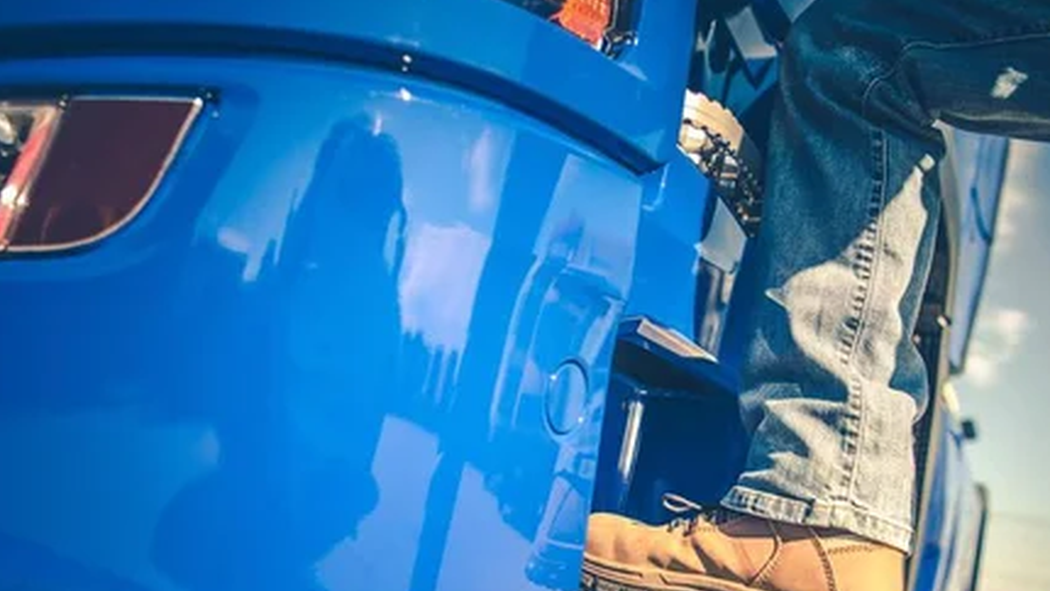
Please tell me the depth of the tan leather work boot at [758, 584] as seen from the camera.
96.6 centimeters
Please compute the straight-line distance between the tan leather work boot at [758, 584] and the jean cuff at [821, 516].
8.3 centimeters
